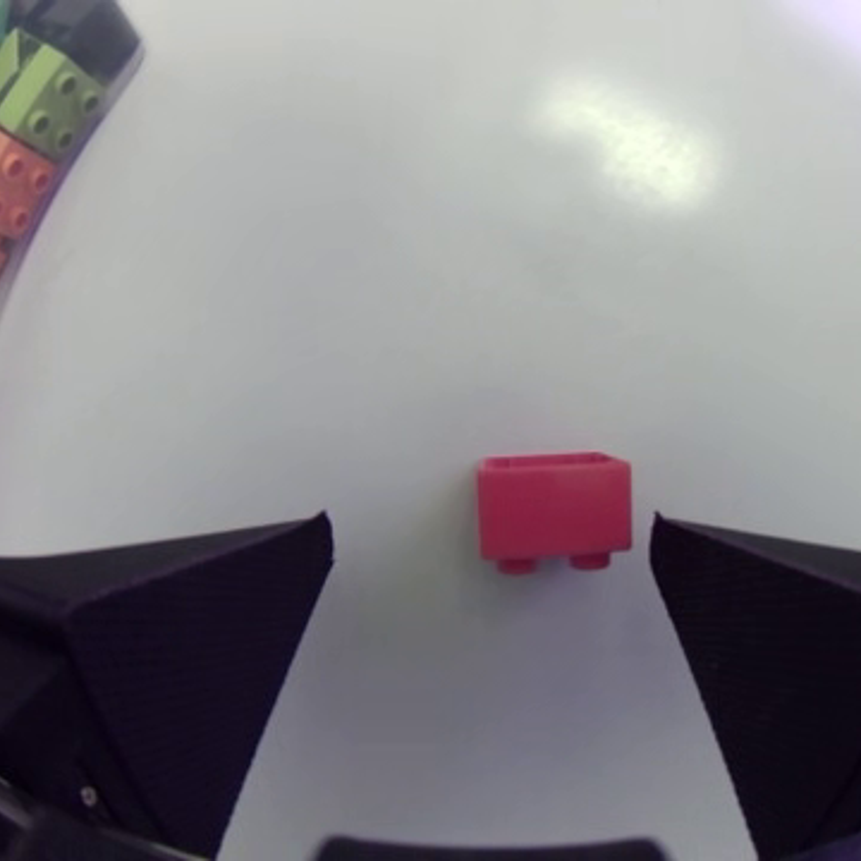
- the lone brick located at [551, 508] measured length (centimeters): 3.2
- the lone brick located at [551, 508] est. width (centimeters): 2.2
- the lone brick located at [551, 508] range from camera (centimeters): 10.8
